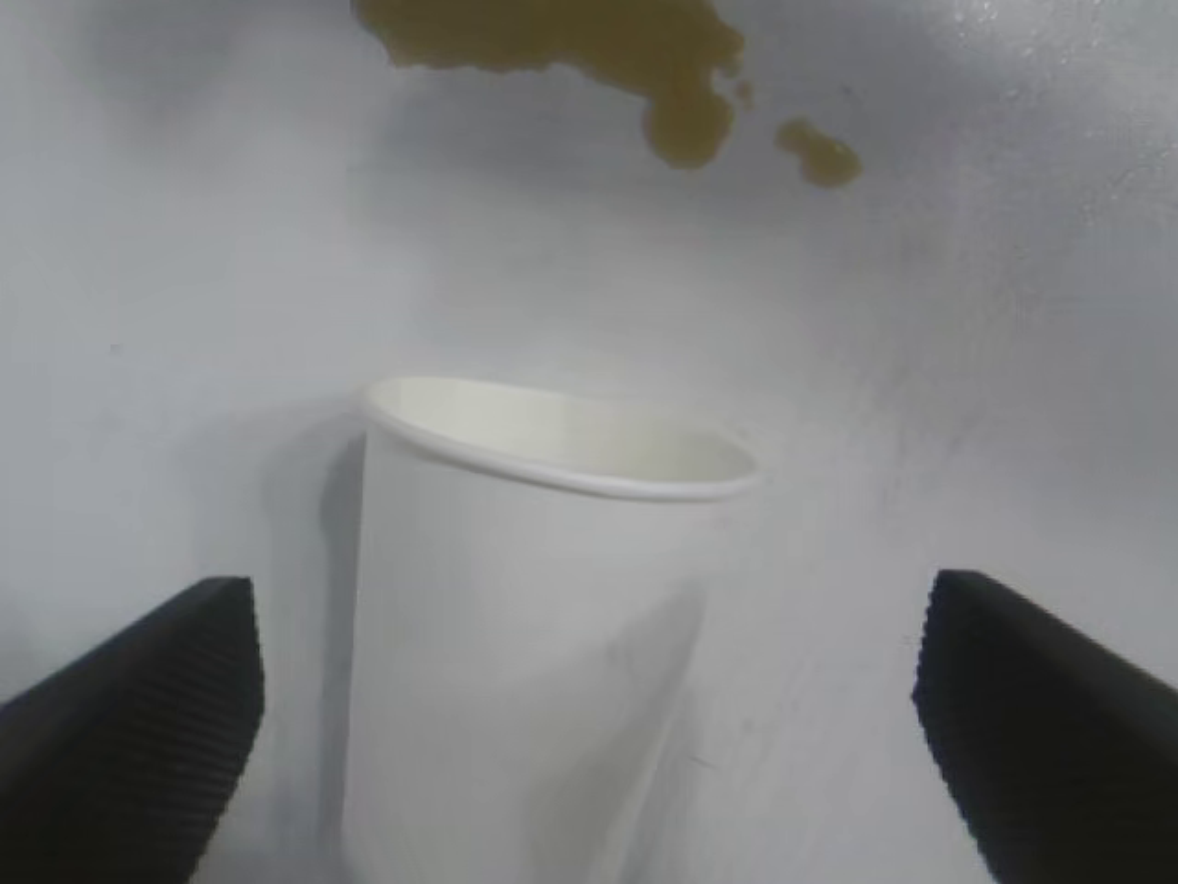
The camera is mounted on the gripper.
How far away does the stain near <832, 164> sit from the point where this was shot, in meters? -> 0.205
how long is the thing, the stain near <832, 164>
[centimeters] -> 1.8
